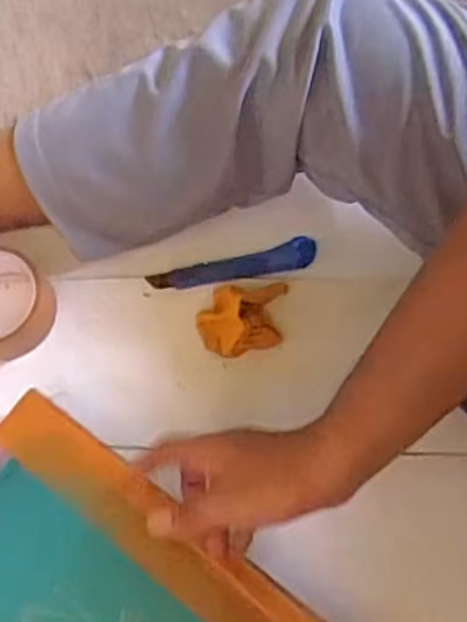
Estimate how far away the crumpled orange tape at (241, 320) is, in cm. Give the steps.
Edges: (196, 328), (279, 328)
Real span across the view ≈ 7.2 cm
Span in pixels = 279 - 196 = 83 px
Focal length ≈ 770 px
Distance = focal length × real span / span in pixels = 770 × 7.2 / 83 = 66.8 cm
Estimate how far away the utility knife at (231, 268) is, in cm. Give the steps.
Edges: (154, 289), (318, 246)
Real span across the view ≈ 15.6 cm
Span in pixels = √((318 - 154)² + (289 - 246)²) = 170 px
Distance = focal length × real span / span in pixels = 770 × 15.6 / 170 = 70.7 cm
